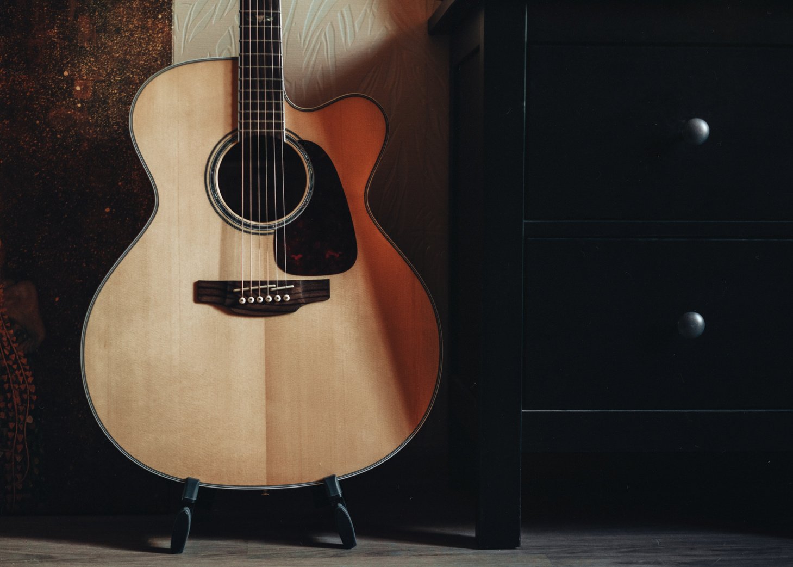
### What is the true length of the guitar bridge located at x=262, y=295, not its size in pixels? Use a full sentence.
The actual length of the guitar bridge located at x=262, y=295 is close to 15.9 centimetres.

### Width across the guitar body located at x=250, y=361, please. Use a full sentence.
From the image, the width of the guitar body located at x=250, y=361 is estimated at 40.5 centimetres.

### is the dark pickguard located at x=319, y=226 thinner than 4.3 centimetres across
no

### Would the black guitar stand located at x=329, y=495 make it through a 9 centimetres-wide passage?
no

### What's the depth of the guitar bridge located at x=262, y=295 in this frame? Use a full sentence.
The depth of the guitar bridge located at x=262, y=295 is 113.6 centimetres.

